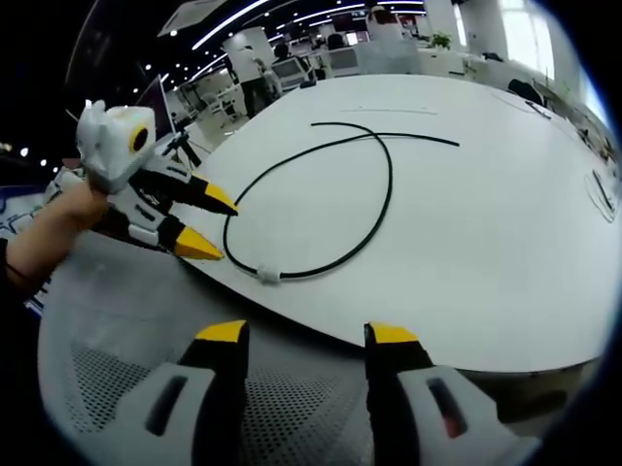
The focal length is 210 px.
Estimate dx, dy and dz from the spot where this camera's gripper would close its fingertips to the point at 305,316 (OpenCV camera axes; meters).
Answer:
(-0.010, 0.029, 0.092)

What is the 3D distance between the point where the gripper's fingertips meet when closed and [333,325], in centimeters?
8.6

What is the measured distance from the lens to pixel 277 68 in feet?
7.16

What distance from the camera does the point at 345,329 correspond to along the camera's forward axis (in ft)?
0.64

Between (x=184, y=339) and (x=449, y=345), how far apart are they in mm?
342

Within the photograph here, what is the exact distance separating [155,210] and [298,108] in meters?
0.71

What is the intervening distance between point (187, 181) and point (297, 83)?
10.057ft

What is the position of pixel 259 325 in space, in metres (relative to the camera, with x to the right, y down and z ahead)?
(-0.062, 0.111, 0.229)

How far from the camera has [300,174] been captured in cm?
38.5

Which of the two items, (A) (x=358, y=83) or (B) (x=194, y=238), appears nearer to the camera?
(B) (x=194, y=238)

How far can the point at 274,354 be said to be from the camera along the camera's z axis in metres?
0.20

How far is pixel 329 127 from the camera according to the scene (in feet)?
1.58

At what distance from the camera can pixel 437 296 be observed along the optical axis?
182 millimetres

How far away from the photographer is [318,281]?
240 millimetres

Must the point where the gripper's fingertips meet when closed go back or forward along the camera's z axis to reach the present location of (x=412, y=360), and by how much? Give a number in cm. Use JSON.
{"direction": "back", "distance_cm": 6.1}

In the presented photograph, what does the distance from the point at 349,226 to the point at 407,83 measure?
80.9cm

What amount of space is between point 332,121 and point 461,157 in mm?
350

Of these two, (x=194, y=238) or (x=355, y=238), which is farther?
(x=355, y=238)

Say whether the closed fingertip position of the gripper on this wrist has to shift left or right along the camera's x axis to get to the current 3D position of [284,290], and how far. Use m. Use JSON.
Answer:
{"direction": "left", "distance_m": 0.037}

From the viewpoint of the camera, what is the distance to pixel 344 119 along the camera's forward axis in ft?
1.61

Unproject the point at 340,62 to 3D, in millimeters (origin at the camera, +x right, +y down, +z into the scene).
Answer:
(346, -2009, 1734)

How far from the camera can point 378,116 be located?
0.45 meters

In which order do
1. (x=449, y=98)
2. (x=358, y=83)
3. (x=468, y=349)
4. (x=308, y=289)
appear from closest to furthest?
(x=468, y=349) < (x=308, y=289) < (x=449, y=98) < (x=358, y=83)

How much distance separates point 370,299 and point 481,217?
0.643 feet

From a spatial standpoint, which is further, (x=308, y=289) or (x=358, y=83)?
(x=358, y=83)

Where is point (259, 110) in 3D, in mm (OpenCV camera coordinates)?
(-1067, -2589, 3574)

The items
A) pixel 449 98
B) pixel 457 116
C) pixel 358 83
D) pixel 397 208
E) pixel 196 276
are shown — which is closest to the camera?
pixel 397 208
